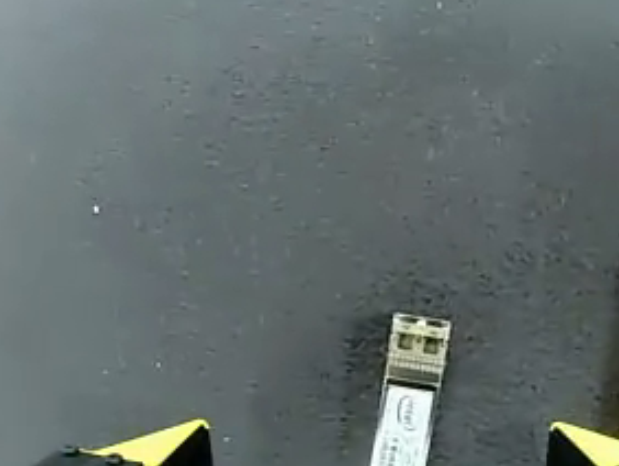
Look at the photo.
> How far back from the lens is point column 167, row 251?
about 140mm
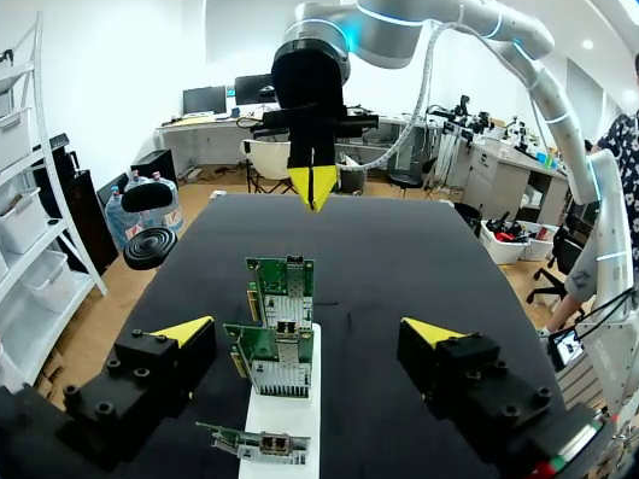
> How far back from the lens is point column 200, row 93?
about 2499mm
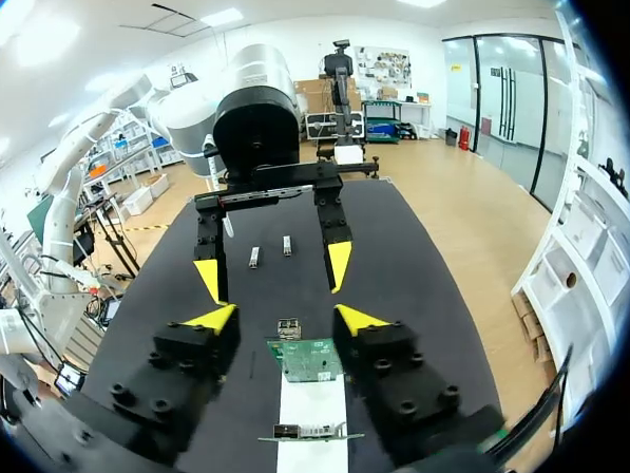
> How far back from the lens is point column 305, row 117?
about 2866mm
